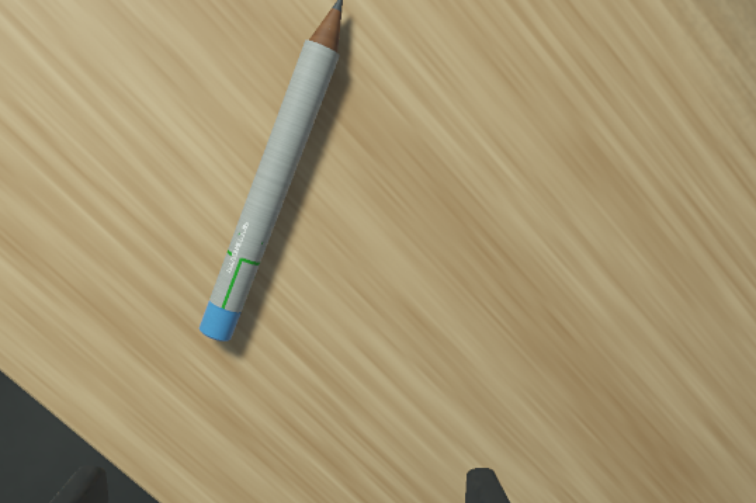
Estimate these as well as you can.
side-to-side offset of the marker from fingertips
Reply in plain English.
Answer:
Should be 0.6 inches left.
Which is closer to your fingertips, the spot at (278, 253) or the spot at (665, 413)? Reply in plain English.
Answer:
That's the spot at (278, 253).
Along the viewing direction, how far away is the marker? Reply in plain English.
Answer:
Estimated at 11.1 inches.
